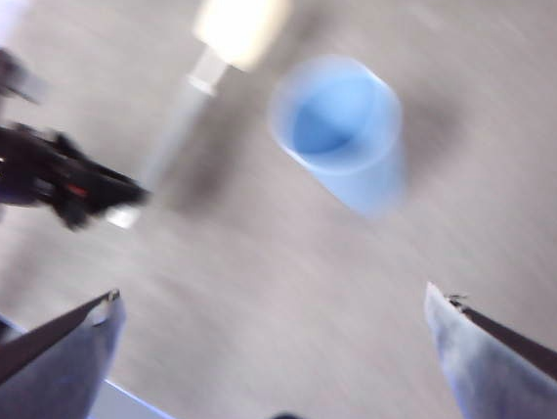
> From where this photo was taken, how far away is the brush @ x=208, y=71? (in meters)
I'd estimate 0.543 meters.
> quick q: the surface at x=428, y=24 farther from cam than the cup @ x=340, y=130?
Yes.
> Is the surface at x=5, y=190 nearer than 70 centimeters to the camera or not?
Yes.
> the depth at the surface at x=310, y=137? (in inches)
14.1 inches or so.
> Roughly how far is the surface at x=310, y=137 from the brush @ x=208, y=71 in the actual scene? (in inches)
Just about 9.6 inches.
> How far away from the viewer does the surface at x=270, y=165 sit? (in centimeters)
Roughly 45.4 centimeters from the viewpoint.
